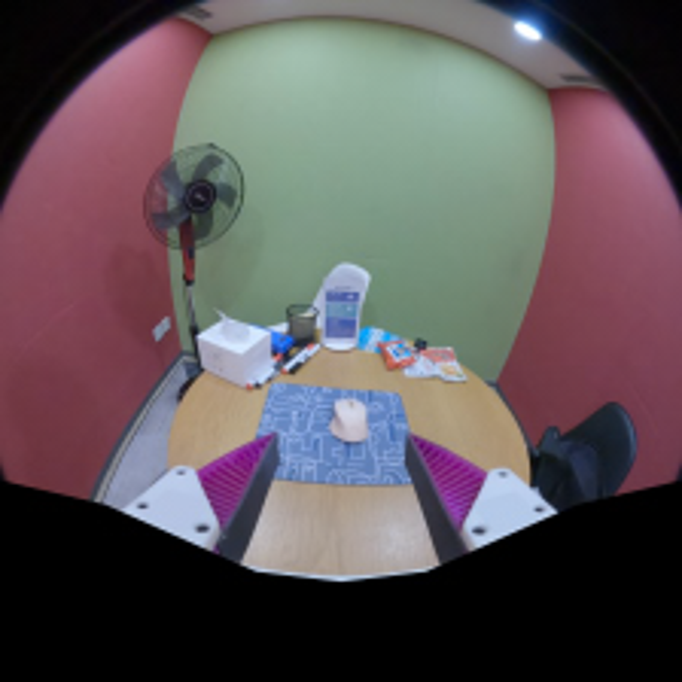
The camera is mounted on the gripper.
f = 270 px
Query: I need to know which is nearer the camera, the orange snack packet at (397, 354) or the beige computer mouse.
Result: Of the orange snack packet at (397, 354) and the beige computer mouse, the shallower in depth is the beige computer mouse.
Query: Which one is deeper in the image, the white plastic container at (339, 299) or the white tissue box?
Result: Checking the white tissue box against the white plastic container at (339, 299), the farther from the camera turns out to be the white plastic container.
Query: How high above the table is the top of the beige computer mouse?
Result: The top of the beige computer mouse is 1.7in above the table.
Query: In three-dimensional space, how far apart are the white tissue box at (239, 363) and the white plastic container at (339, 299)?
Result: In the real scene, the white tissue box at (239, 363) and the white plastic container at (339, 299) are separated by 12.2in, point to point.
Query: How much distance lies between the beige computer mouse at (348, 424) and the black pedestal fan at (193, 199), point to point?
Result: A straight line from the beige computer mouse at (348, 424) to the black pedestal fan at (193, 199) would be 36.7in long.
